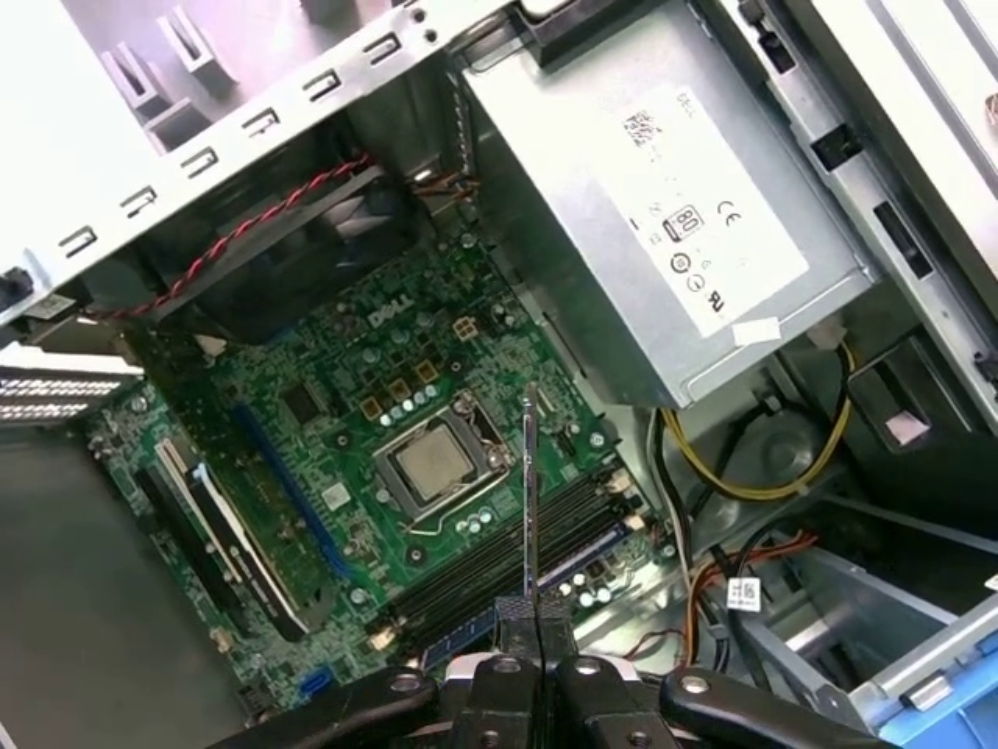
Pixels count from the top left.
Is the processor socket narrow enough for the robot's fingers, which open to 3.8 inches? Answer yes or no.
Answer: Yes
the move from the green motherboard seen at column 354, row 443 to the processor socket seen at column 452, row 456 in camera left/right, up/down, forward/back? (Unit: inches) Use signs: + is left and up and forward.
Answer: (-2.2, -0.2, -0.2)
